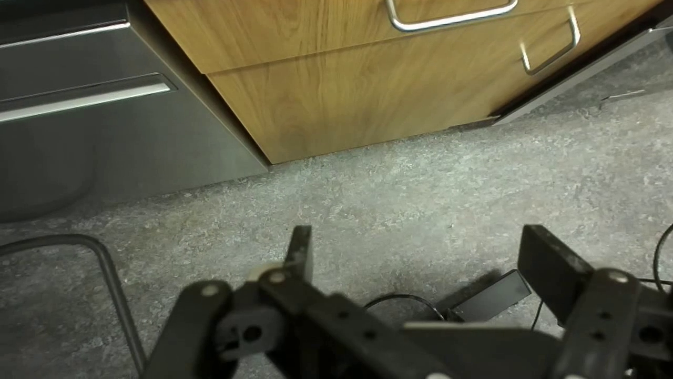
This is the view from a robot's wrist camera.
Ranking point (52, 65) and the wooden panel located at (368, 100) by depth, the farther comes out as the wooden panel located at (368, 100).
The floor located at (394, 200) sits 100.7 cm from the camera.
As for point (182, 238) and the drawer located at (294, 31), the farther away is point (182, 238).
The distance of the wooden panel located at (368, 100) from the drawer located at (294, 31) is about 26.5 cm.
